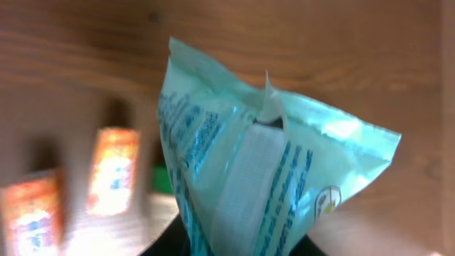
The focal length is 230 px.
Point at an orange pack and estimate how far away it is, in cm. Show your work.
Position in the image: (112, 177)
Edge pixels: (108, 215), (119, 128)
Size in the image = √((119 − 108)² + (215 − 128)²) = 88 px
Real size ≈ 7.6 cm
Distance = focal length × real size ÷ size in the image = 230 × 7.6 ÷ 88 = 19.9 cm
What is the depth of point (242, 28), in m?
0.316
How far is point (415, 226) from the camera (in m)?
0.579
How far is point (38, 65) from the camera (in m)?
0.211
